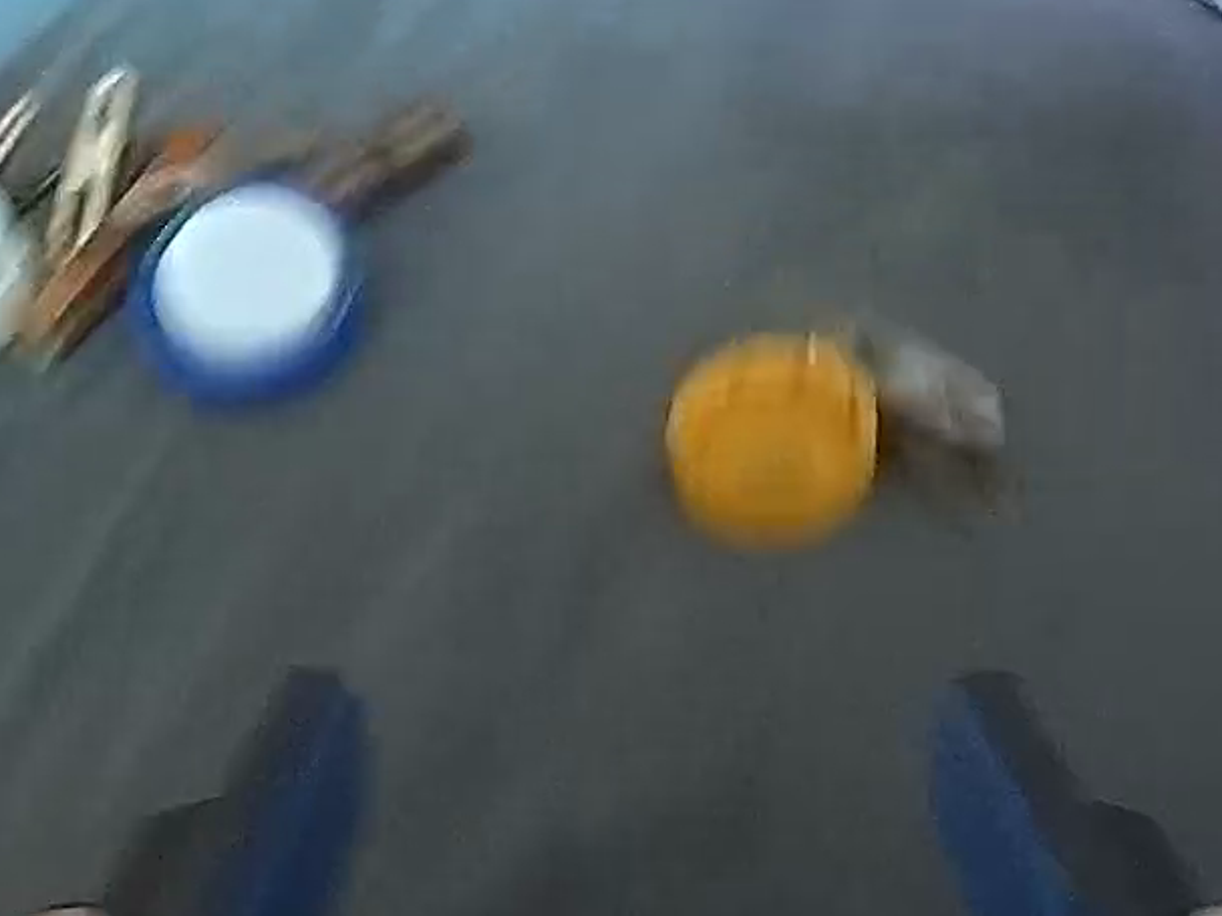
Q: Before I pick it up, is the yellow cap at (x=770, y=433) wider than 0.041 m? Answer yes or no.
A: no
